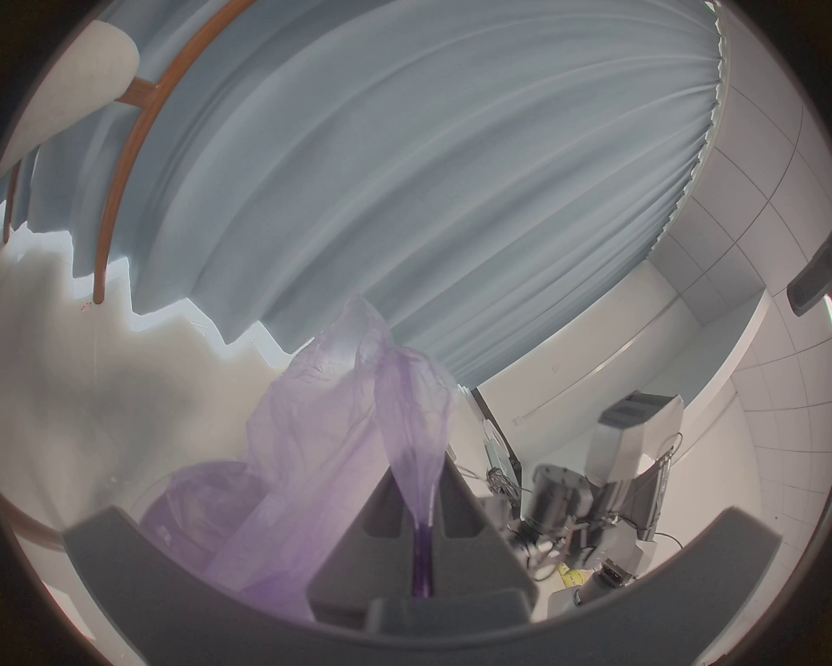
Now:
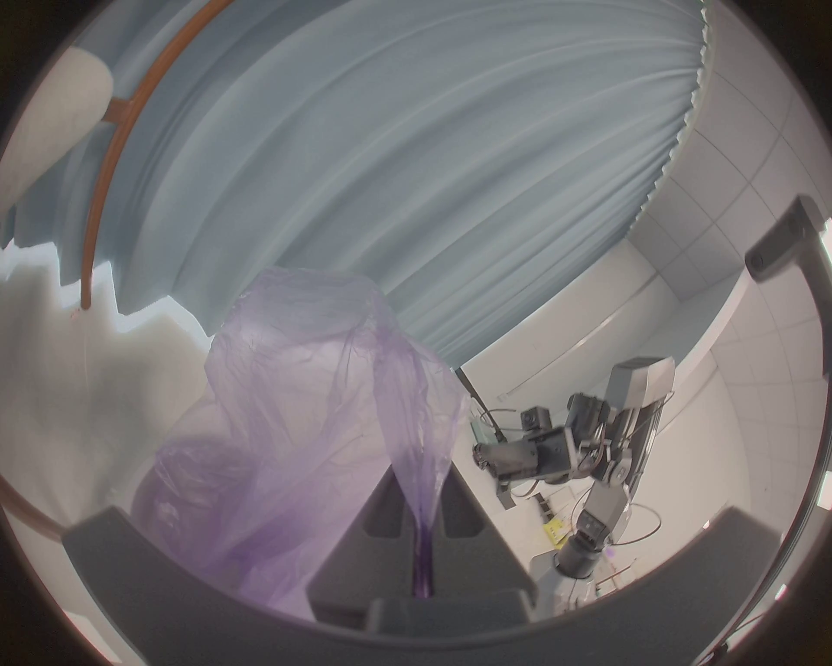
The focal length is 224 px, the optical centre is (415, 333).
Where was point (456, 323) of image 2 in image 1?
[477, 343]
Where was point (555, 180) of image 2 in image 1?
[585, 201]
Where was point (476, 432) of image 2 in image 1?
[490, 456]
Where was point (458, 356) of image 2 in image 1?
[476, 376]
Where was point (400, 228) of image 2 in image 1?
[431, 244]
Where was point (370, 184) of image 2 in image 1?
[406, 197]
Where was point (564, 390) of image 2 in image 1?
[579, 417]
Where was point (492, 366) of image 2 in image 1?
[509, 388]
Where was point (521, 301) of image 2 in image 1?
[543, 322]
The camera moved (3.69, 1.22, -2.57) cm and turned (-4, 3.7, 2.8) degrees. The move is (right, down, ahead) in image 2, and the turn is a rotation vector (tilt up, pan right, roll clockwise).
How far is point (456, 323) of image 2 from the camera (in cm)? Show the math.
In image 1: (477, 343)
Lens distortion: small
Without the rotation = (477, 343) rotated by (4, -3.7, -2.8) degrees = (462, 325)
Disparity in x = 462 - 456 = 6 px, too small to triangulate
Estimated depth ≈ 132.4 cm
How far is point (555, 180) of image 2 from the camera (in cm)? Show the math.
In image 1: (585, 201)
Lens distortion: too large to triangulate
Estimated depth ≈ 65.7 cm
